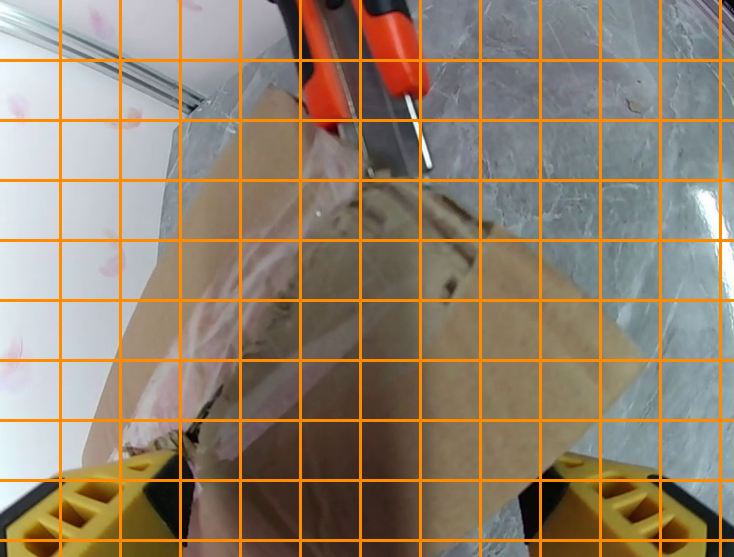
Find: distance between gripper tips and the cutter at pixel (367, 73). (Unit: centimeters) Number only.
9.8

